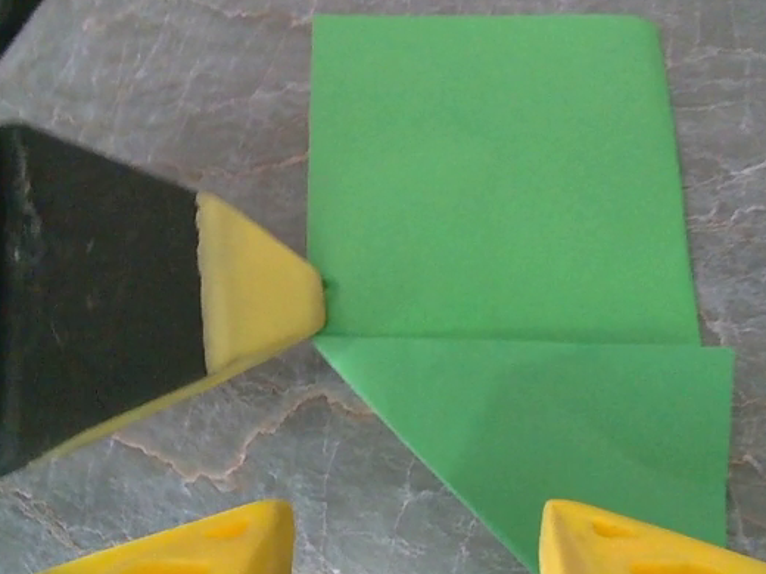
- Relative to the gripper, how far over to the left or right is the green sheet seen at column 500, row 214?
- 0.02 meters to the right
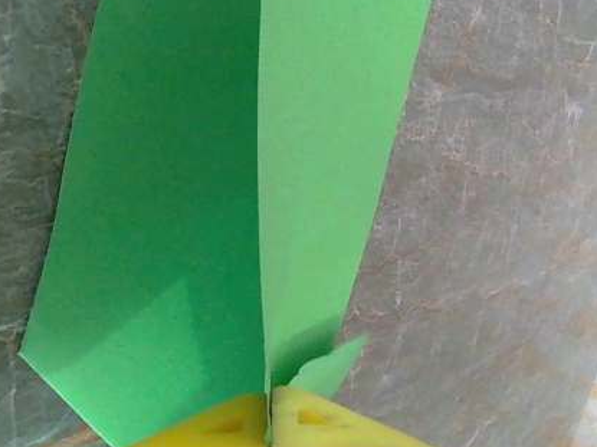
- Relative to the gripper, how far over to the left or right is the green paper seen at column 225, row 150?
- 0.01 meters to the left
